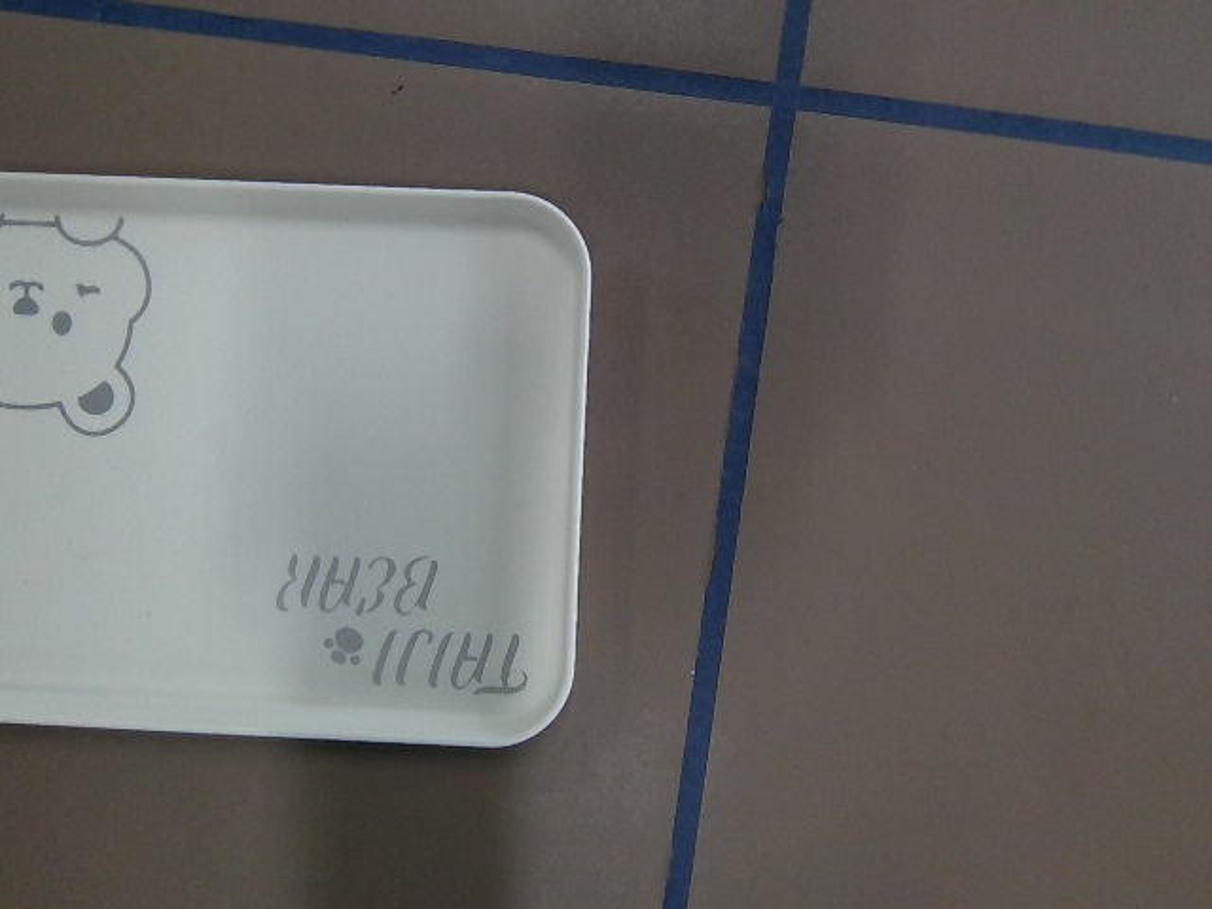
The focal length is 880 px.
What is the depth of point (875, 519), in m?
0.36
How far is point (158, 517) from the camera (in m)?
0.36
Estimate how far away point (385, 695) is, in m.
0.36
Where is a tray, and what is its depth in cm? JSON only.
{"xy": [292, 406], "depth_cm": 36.3}
